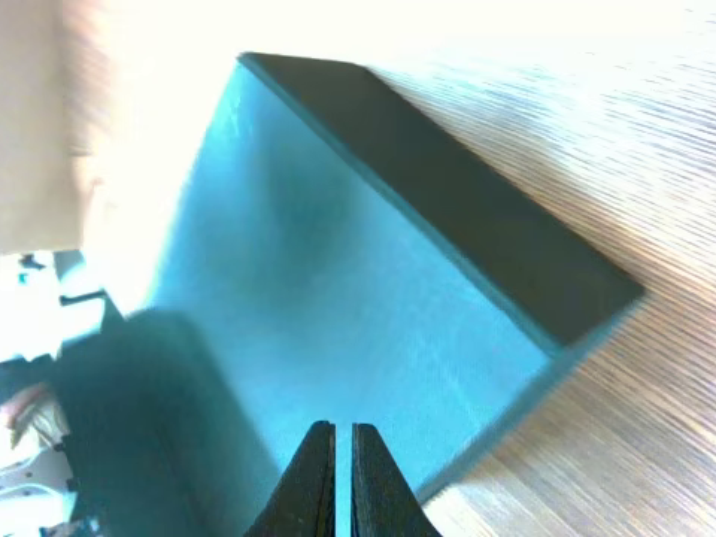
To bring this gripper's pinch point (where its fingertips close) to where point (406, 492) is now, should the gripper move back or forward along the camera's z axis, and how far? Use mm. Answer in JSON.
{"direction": "back", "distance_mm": 29}

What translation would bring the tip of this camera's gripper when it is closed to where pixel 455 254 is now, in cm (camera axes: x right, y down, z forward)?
(3.6, -3.9, 6.9)

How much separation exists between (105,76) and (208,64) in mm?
275

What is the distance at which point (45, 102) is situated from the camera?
708 mm

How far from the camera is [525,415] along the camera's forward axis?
0.25 meters

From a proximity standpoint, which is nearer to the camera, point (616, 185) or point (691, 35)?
point (691, 35)

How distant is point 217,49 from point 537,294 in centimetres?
34.6

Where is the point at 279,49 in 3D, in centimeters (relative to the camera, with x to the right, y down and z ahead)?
(-5.5, -15.2, 33.3)

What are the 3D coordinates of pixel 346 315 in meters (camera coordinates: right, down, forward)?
(-0.005, 0.020, 0.209)

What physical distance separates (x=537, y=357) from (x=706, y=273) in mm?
87

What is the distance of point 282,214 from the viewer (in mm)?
227

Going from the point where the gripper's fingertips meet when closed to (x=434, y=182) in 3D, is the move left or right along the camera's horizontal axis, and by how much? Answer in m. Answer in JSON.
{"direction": "right", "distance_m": 0.034}

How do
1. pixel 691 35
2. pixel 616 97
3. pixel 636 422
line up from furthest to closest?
pixel 636 422, pixel 616 97, pixel 691 35

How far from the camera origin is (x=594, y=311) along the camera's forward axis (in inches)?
6.67

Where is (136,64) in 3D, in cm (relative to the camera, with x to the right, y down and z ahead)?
(-24.1, -22.1, 51.4)

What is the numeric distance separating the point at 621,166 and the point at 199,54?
35.9 cm

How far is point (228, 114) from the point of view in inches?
9.57

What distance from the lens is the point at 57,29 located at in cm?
67.1

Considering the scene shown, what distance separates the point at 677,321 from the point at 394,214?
0.397 ft

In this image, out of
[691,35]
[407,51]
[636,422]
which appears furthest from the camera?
[407,51]

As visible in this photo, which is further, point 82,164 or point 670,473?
point 82,164

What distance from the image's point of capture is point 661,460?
8.26 inches

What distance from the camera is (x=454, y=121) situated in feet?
0.81

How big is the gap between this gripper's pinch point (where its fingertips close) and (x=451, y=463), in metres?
0.11

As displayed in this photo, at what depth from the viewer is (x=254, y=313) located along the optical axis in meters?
0.27

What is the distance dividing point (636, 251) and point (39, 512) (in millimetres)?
505

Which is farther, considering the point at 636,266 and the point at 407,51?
the point at 407,51
